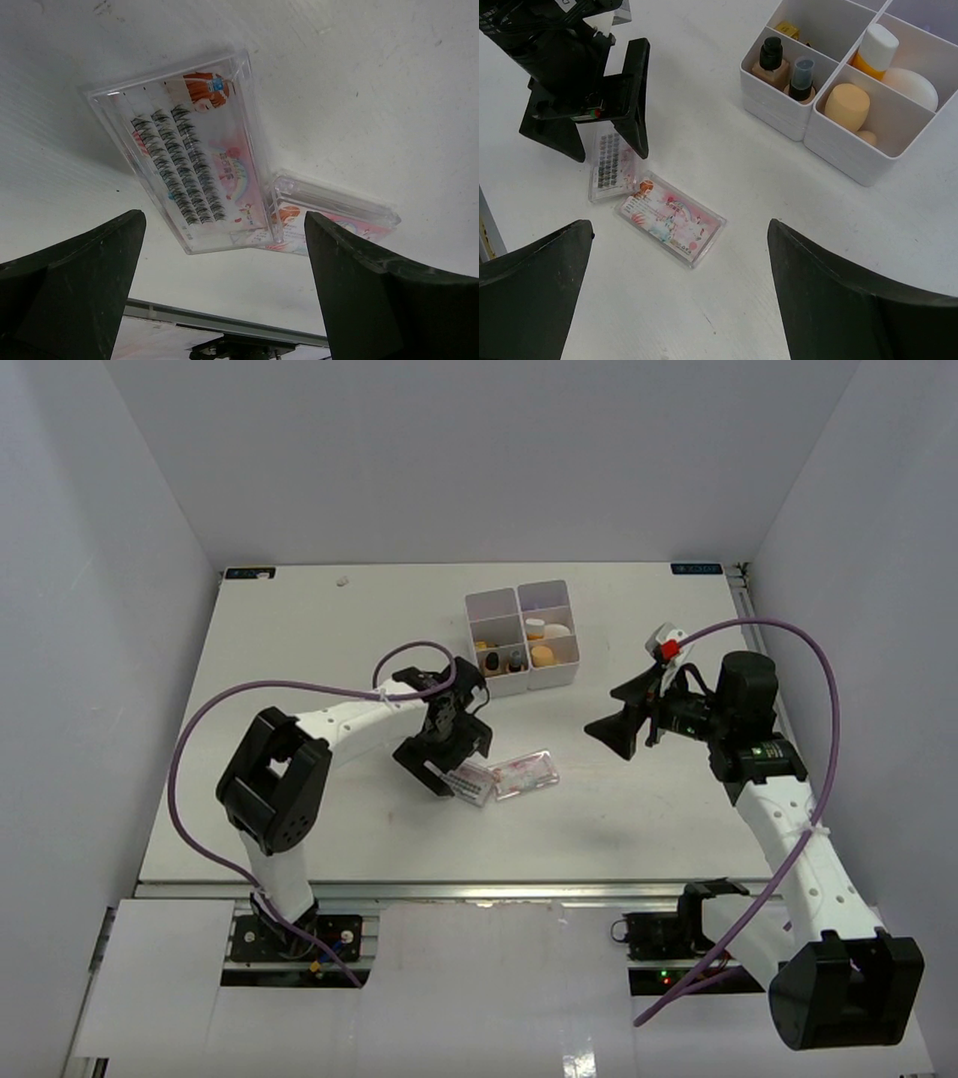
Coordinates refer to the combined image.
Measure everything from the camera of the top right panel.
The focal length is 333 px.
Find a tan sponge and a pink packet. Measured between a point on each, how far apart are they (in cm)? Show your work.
Tan sponge: at (847, 105), depth ≈ 31.2 cm
Pink packet: at (672, 218), depth ≈ 36.6 cm
Offset across the image ≈ 20.3 cm
Depth offset = 36.6 - 31.2 = 5.4 cm
Total distance = sqrt(offset across the image^2 + depth offset^2) = sqrt(20.3^2 + 5.4^2) = 21.0 cm
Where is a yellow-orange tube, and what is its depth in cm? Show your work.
Position in the image: (875, 52)
Edge pixels: (860, 44), (892, 58)
Span in the image = sqrt((892 - 860)^2 + (58 - 44)^2) = 35 px
True span ≈ 3.2 cm
Depth = focal length * true span / span in the image = 333 * 3.2 / 35 = 30.4 cm
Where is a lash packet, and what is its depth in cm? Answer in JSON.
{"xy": [610, 165], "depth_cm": 41.4}
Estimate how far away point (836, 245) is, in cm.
34.1
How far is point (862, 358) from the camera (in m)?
0.068
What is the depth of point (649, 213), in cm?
37.4
